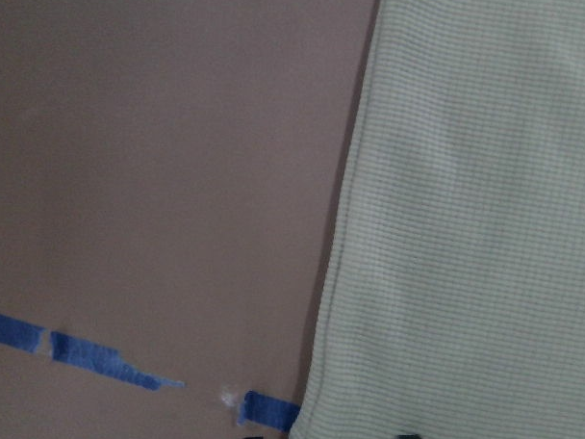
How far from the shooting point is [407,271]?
0.493 feet

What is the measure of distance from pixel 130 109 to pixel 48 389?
0.340 feet

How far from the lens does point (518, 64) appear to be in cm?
14.8

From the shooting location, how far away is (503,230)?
0.484 ft

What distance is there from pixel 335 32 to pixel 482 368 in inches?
4.86

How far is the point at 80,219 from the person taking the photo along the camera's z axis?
159 millimetres

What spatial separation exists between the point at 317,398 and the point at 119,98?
124mm

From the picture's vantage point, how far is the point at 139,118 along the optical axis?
15.8 centimetres

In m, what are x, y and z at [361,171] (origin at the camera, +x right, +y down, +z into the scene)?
(0.023, -0.016, 0.150)

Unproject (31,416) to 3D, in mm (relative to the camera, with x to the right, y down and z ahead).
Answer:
(-93, 70, 160)

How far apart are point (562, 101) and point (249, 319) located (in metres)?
0.127

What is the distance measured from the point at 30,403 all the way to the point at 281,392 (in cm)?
9.0

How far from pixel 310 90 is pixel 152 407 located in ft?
0.404

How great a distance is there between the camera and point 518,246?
14.7 centimetres

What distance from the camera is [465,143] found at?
5.88 inches

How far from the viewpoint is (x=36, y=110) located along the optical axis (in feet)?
0.528

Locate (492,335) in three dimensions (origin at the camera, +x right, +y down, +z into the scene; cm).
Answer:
(6.6, 3.9, 14.8)

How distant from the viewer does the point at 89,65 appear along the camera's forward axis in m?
0.159
